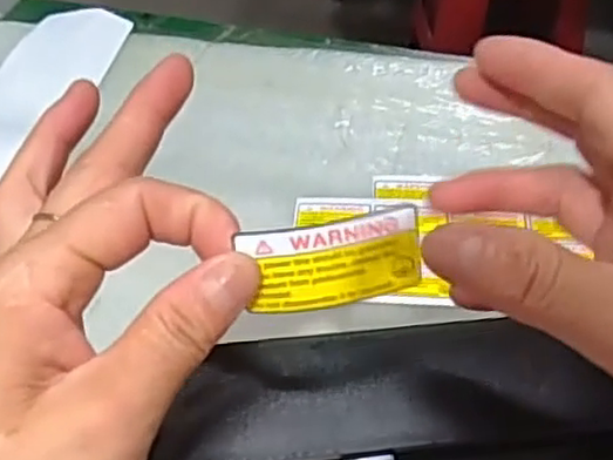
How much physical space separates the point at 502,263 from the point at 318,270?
0.049 meters

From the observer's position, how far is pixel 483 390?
0.236 m

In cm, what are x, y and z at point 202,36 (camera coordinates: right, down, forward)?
(-9.1, -16.9, 69.6)

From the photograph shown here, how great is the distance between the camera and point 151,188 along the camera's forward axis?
0.207 metres

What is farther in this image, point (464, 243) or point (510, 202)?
point (510, 202)

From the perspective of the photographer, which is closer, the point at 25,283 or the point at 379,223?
the point at 25,283

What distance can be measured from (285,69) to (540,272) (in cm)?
49.5

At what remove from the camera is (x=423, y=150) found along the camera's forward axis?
57.6 cm

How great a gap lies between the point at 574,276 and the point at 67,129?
15.7cm

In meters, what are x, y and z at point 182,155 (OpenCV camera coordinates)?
(-0.089, -0.054, 0.573)

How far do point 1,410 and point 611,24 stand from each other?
213.2 centimetres

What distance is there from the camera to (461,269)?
19.2cm

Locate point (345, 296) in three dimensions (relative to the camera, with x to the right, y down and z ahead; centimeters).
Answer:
(1.0, 1.8, 21.3)

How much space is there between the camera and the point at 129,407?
18.1 centimetres

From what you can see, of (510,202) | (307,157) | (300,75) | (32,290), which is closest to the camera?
(32,290)

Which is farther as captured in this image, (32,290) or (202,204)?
(202,204)

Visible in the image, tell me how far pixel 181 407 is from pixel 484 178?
0.384 ft

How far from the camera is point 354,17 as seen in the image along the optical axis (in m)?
2.230

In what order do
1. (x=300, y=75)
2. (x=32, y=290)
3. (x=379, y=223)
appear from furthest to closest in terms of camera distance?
(x=300, y=75), (x=379, y=223), (x=32, y=290)

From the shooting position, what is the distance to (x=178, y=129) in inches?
23.27

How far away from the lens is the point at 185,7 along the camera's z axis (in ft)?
7.002

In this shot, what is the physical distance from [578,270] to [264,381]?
0.105m

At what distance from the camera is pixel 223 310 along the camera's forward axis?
202 millimetres
